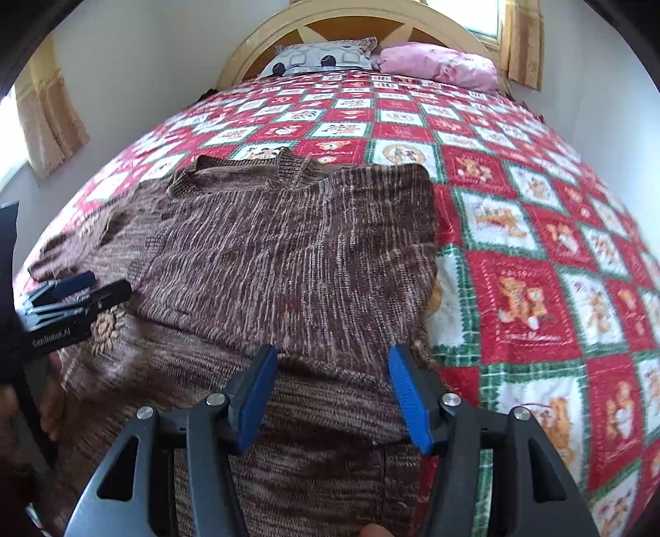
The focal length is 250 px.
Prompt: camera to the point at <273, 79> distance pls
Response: 773 mm

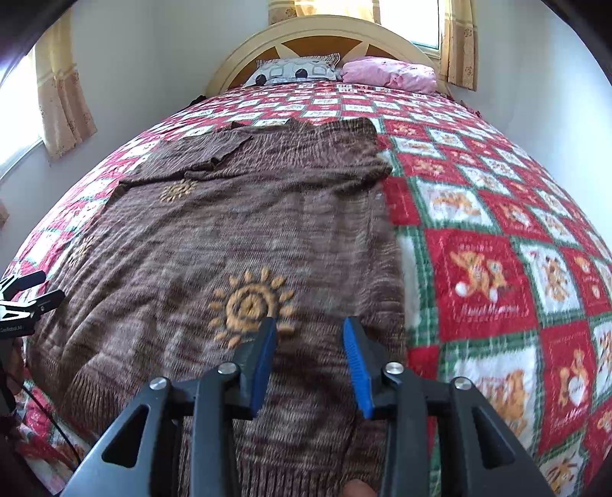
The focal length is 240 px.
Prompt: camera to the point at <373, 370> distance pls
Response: 73 mm

